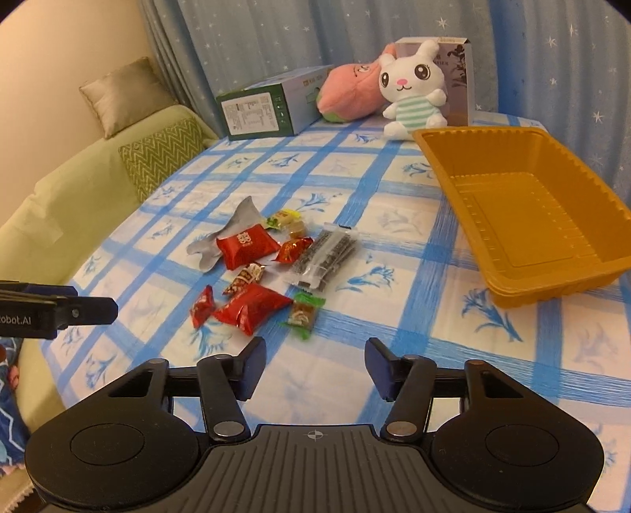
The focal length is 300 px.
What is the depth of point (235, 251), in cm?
31.8
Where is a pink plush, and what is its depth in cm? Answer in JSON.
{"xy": [349, 95], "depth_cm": 52.7}
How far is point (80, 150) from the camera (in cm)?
105.3
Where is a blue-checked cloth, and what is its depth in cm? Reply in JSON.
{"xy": [413, 289], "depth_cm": 26.0}
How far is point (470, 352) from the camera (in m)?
0.203
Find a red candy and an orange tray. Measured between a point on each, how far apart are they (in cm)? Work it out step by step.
Red candy: pixel (251, 244), depth ~ 32.5 cm
Orange tray: pixel (546, 230), depth ~ 26.0 cm
Offset in the image plane ~ 33.9 cm
Depth offset = 32.5 - 26.0 = 6.5 cm
Distance = sqrt(offset in the image plane**2 + depth offset**2) = sqrt(33.9**2 + 6.5**2) = 34.5 cm
